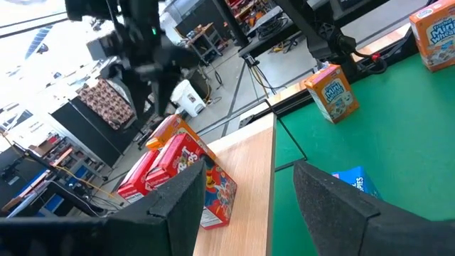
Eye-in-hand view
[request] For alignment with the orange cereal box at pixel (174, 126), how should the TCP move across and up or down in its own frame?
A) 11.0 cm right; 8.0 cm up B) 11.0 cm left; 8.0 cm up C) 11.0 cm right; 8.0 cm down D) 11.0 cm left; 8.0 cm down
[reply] D)
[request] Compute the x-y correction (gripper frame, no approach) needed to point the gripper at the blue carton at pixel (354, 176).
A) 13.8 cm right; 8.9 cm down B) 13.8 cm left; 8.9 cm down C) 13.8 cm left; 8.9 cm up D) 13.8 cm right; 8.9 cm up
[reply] A)
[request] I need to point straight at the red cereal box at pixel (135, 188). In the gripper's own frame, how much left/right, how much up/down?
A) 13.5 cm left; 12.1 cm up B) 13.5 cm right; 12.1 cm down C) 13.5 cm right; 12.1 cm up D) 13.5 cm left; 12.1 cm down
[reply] D)
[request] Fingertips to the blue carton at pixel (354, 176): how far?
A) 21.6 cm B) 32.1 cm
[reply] A)
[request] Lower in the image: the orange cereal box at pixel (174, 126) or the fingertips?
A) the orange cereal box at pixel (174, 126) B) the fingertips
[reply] B)
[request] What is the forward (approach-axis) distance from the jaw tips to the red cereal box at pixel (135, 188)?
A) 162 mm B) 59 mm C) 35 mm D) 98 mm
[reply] A)
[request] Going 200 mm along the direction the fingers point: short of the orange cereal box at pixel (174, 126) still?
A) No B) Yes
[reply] B)
